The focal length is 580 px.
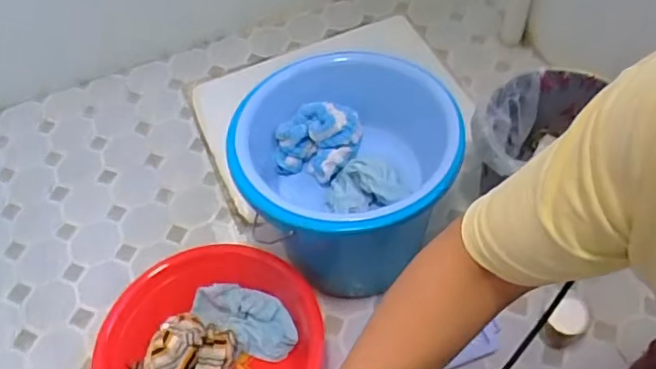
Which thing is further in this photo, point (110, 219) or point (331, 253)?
point (110, 219)

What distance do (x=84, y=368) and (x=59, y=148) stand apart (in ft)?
1.583

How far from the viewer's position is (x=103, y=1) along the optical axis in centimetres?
157.1

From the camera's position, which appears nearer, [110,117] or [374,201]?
[374,201]

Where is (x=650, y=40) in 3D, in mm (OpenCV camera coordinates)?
(621, -277, 1110)

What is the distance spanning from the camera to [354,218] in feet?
2.398

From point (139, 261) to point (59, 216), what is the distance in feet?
0.647

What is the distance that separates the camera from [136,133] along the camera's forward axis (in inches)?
48.05

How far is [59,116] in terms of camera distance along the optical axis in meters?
1.255

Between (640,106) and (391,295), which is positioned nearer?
(640,106)

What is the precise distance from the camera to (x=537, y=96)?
0.940 metres

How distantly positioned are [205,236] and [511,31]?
2.599 ft

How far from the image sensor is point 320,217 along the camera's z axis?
0.740 meters

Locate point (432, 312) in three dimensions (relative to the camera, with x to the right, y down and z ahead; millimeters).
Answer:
(80, 99, 444)

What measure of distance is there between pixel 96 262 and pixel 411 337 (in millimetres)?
794

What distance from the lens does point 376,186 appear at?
82.8 centimetres

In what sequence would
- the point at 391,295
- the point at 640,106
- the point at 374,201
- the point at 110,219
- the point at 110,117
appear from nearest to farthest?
the point at 640,106 < the point at 391,295 < the point at 374,201 < the point at 110,219 < the point at 110,117

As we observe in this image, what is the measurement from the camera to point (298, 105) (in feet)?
2.969

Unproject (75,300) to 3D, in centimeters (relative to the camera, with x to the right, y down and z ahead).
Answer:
(-44.8, 20.5, 102.8)

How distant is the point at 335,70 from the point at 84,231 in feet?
1.905

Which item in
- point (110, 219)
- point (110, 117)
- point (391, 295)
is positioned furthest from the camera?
point (110, 117)

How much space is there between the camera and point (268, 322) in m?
0.938

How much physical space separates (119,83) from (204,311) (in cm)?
62.7
